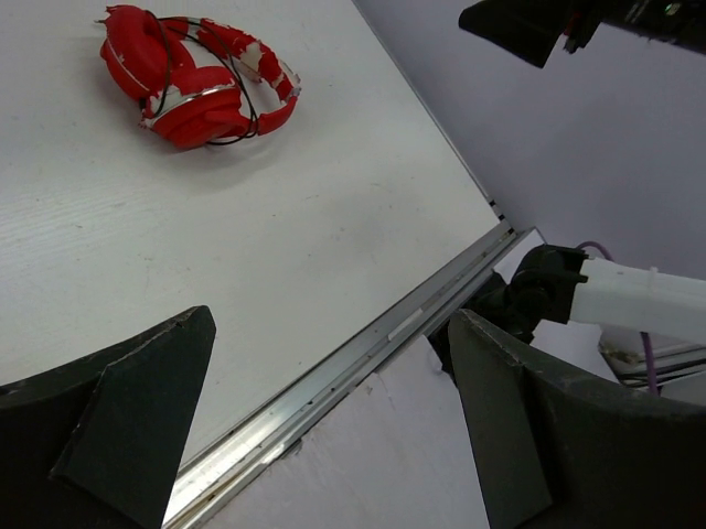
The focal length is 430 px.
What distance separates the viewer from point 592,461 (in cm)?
6.2

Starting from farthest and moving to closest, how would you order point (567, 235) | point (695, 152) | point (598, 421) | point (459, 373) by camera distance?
point (567, 235) > point (695, 152) > point (459, 373) > point (598, 421)

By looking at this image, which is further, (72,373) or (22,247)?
(22,247)

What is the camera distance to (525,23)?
330 mm

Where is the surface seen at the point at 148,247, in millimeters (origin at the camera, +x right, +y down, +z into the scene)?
(-167, -18, 366)

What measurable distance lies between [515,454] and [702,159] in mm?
708

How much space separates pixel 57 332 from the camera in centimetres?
30.4

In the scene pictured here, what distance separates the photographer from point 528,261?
0.493m

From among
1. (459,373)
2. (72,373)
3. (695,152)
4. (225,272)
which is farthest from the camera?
(695,152)

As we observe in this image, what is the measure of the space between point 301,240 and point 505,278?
35.3 cm

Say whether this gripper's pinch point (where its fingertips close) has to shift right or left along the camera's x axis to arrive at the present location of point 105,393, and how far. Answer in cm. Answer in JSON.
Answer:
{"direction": "left", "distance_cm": 4.3}

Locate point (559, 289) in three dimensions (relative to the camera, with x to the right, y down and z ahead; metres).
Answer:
(0.229, 0.022, 0.458)

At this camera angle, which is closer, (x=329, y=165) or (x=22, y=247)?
(x=22, y=247)

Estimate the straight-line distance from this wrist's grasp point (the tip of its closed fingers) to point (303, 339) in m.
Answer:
0.275

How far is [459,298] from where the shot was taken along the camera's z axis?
58.1cm

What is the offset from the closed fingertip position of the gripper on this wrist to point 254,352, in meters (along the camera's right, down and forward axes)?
(-0.075, 0.057, 0.234)

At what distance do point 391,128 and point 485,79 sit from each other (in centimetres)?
21.1

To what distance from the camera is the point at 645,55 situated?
588 millimetres

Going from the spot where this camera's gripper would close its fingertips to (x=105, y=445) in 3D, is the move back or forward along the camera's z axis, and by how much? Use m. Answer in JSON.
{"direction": "back", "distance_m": 0.063}

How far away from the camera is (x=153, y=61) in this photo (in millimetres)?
359

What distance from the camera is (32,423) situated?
0.218 ft

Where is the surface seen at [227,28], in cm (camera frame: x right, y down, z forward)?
(-13.1, -27.1, 48.3)

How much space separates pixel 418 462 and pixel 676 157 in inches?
22.12

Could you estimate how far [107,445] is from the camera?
0.087 m

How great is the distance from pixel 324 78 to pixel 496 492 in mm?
599

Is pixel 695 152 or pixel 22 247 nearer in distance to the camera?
pixel 22 247

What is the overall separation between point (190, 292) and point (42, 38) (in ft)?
0.881
